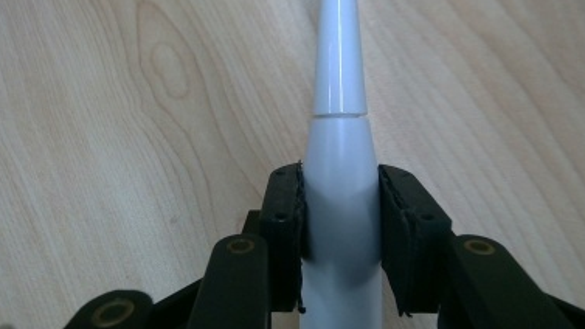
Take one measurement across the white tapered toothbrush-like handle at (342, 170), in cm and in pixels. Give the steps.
True span ≈ 1.9 cm
Endpoints: (304, 170), (376, 170)
Apparent span = 376 - 304 = 72 px
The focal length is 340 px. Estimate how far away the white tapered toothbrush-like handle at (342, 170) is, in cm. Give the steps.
Depth = focal length * true span / apparent span = 340 * 1.9 / 72 = 9.0 cm
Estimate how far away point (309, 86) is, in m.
0.134
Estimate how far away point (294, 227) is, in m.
0.076
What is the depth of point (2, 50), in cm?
14.8
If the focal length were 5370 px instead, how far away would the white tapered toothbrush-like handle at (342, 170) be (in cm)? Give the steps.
Depth = focal length * true span / apparent span = 5370 * 1.9 / 72 = 141.7 cm
